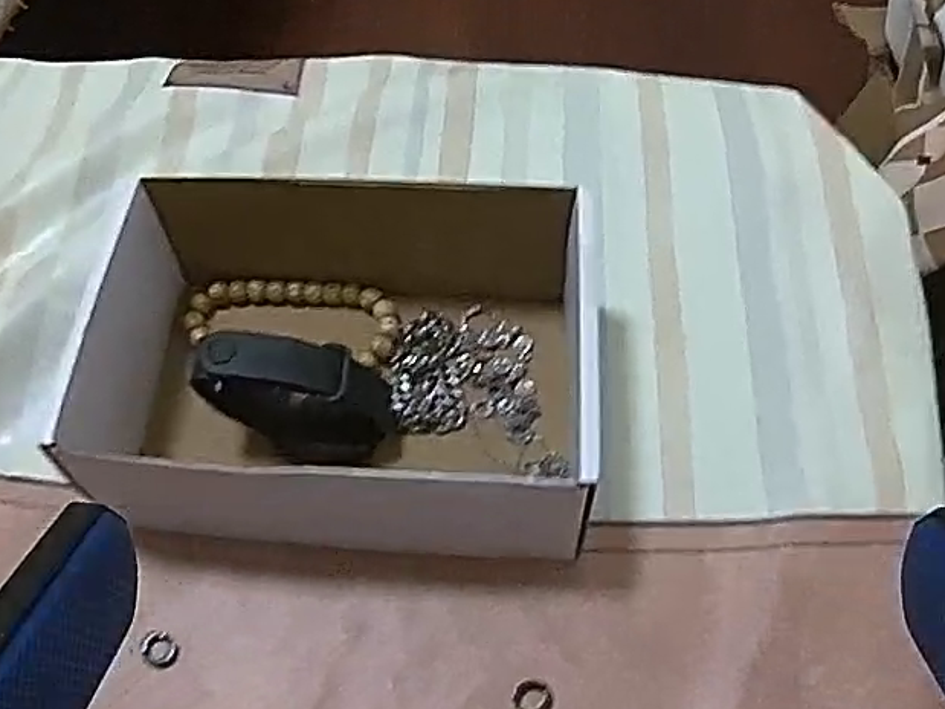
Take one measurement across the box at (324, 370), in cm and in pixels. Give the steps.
True size ≈ 13.3 cm
Edges: (319, 544), (330, 180)
Apparent size = √((330 - 319)² + (544 - 180)²) = 364 px
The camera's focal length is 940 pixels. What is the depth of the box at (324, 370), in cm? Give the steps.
Distance = focal length × true size / apparent size = 940 × 13.3 / 364 = 34.3 cm
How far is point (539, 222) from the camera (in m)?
0.357
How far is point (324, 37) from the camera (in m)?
1.201
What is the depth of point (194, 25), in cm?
121.3
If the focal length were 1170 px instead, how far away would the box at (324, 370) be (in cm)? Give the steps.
Distance = focal length × true size / apparent size = 1170 × 13.3 / 364 = 42.8 cm
